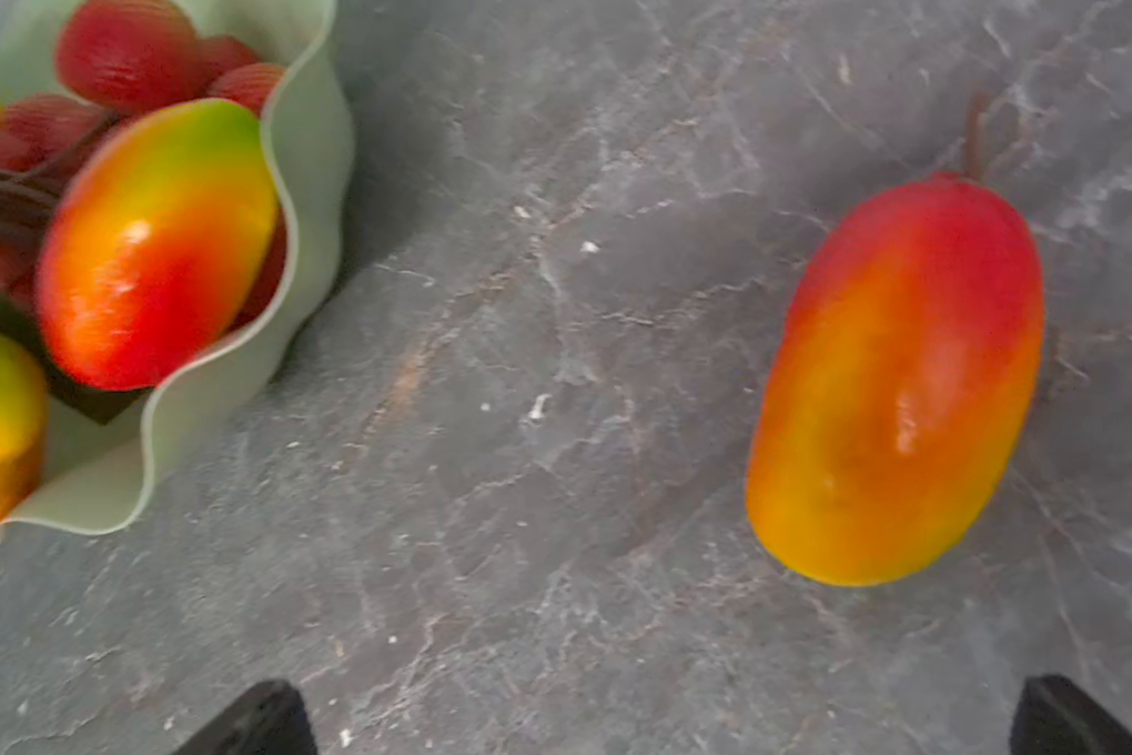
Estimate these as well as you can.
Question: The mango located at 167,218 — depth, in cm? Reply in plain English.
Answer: In camera coordinates, the mango located at 167,218 has a depth of 19.9 cm.

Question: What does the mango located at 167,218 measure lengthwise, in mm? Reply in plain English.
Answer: In the real world, the longest dimension of the mango located at 167,218 is about 85 mm.

